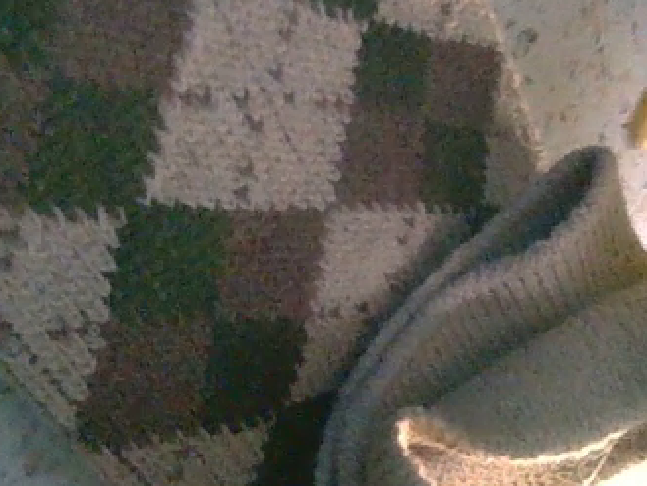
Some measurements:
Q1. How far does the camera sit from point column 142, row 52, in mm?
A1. 80 millimetres

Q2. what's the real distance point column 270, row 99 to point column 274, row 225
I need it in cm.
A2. 1.4 centimetres

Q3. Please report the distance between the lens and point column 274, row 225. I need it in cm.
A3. 9.1 centimetres

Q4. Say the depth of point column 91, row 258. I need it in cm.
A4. 7.9 centimetres

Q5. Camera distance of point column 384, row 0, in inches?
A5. 3.9 inches

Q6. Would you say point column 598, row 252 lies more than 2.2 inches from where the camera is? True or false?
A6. true

